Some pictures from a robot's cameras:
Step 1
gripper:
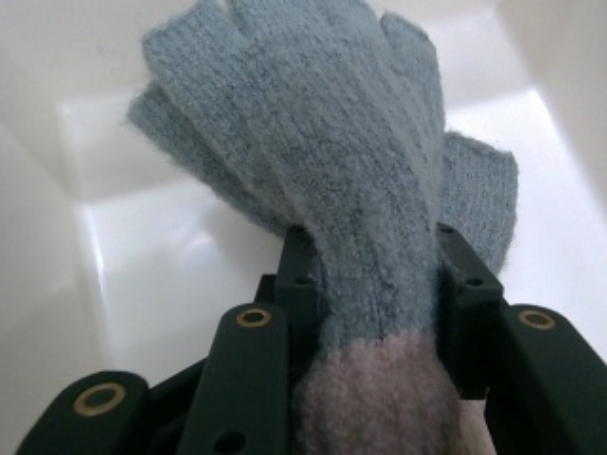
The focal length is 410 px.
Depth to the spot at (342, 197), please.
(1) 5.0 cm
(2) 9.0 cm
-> (2)
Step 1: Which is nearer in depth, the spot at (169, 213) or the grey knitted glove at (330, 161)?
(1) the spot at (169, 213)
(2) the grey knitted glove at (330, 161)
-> (2)
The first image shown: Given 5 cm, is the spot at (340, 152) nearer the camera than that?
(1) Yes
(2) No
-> (2)
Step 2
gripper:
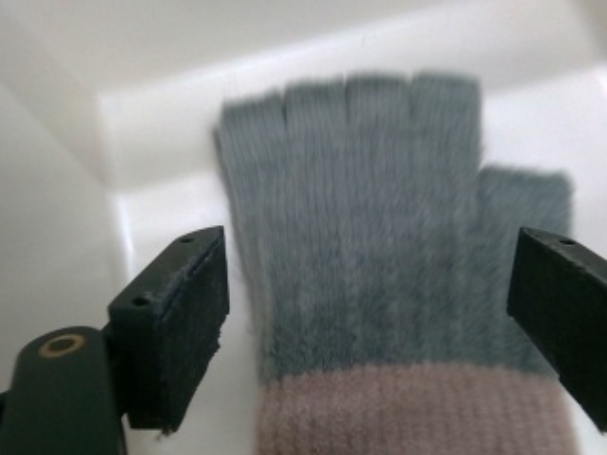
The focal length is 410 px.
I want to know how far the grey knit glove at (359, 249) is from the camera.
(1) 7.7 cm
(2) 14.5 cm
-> (2)
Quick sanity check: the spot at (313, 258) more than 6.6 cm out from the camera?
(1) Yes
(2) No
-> (1)
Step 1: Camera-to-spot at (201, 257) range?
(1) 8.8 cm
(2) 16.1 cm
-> (2)
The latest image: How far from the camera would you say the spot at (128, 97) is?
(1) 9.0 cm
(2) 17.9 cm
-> (2)
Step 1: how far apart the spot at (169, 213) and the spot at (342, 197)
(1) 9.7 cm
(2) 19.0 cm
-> (1)
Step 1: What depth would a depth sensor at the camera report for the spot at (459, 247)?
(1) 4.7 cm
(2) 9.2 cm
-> (2)
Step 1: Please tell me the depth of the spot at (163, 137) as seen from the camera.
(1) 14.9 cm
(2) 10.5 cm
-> (2)
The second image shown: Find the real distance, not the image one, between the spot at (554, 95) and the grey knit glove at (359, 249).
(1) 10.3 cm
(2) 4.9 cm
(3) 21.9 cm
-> (1)
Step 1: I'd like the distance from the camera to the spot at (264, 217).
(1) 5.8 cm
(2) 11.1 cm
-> (2)
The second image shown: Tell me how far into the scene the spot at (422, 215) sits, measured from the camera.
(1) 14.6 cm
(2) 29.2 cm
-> (1)
